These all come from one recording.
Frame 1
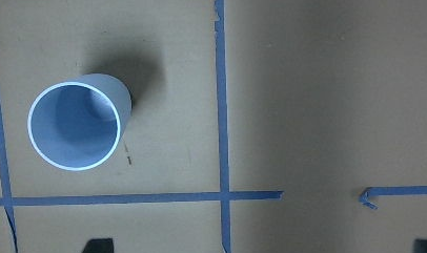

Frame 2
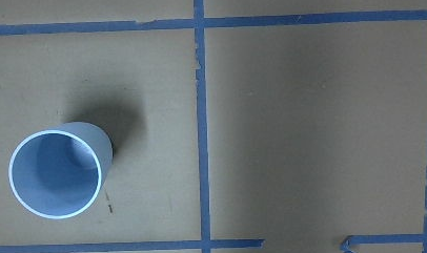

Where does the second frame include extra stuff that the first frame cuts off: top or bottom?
Top.
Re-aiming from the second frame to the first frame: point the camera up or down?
Down.
